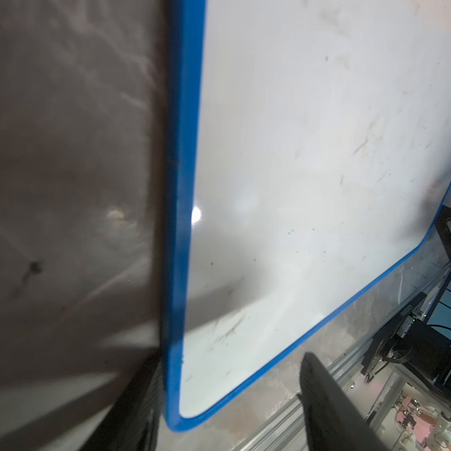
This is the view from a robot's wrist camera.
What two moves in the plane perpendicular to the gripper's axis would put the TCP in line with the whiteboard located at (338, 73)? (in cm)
3.2 cm to the right and 8.6 cm up

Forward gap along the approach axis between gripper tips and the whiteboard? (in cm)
3.1 cm

